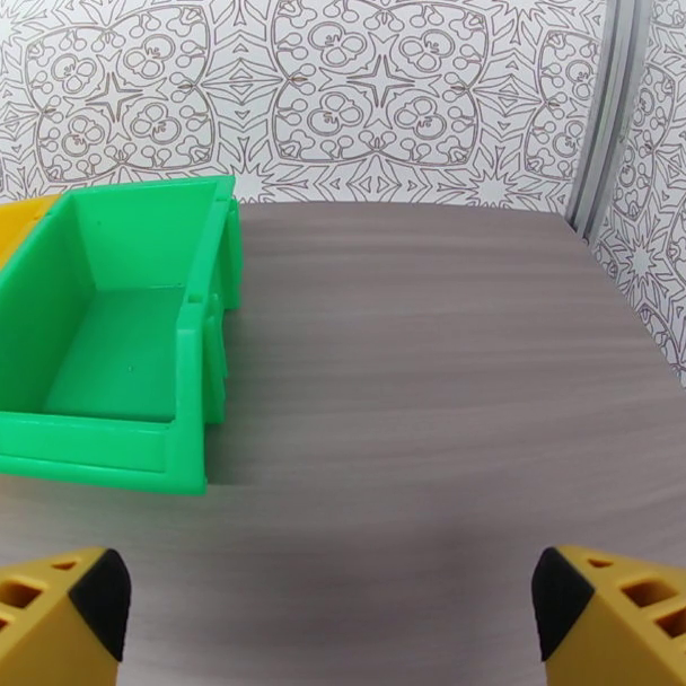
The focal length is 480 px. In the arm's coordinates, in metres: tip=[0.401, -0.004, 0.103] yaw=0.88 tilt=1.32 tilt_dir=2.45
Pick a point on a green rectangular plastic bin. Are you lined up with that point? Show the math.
Green rectangular plastic bin: pixel (96, 362)
Where the gripper would land if lowered straight down: (345, 657)
Gap right in the image ≈ -0.146 m
Gap up in the image ≈ 0.149 m
Image right, in the arm's axes = (cos(yaw), sin(yaw)) = (cos(0.88), sin(0.88)) = (0.637, 0.771)
Image up, in the arm's axes = (-sin(yaw), cos(yaw)) = (-0.771, 0.637)
Move = gap right × image right + gap up × image up = -0.146 × (0.637, 0.771) + 0.149 × (-0.771, 0.637) = (-0.208, -0.018) m
Goal = tip + move = (0.401, -0.004) + (-0.208, -0.018) = (0.193, -0.022) m
Length of the move = √((-0.208)² + (-0.018)²) = 0.209 m
Lined up (within 0.02 m)? 0.209 ≥ 0.02, so no
